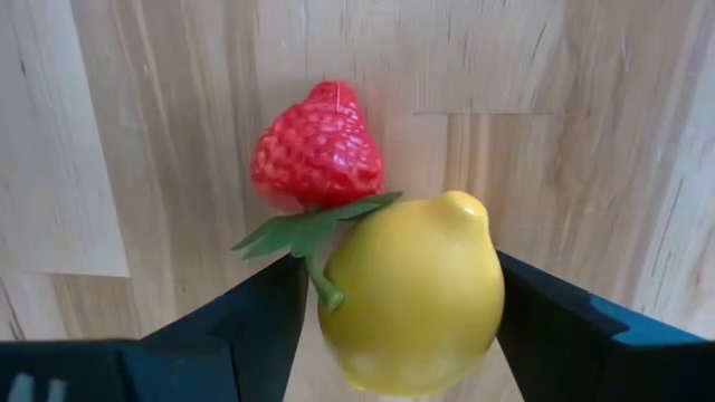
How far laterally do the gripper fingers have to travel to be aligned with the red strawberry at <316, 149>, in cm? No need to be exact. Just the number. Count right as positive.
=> -2
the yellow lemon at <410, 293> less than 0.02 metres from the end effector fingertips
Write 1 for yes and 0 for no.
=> 0
